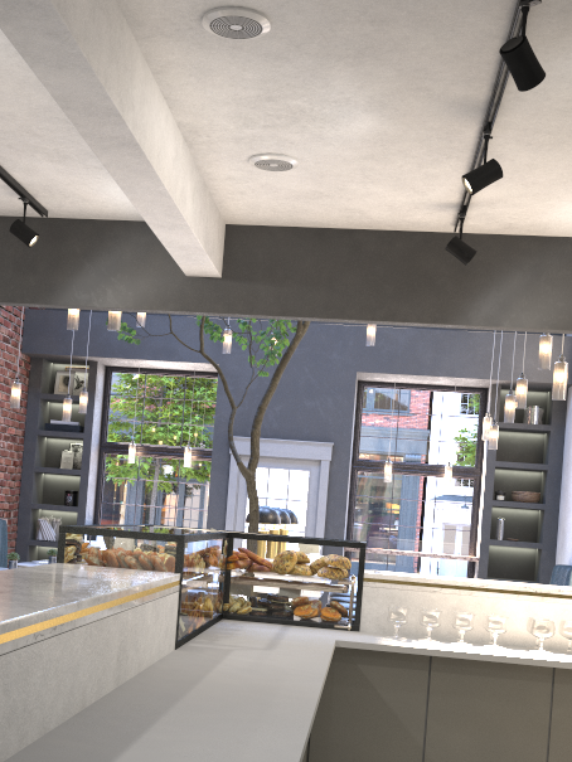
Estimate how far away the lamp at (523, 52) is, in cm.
327.9
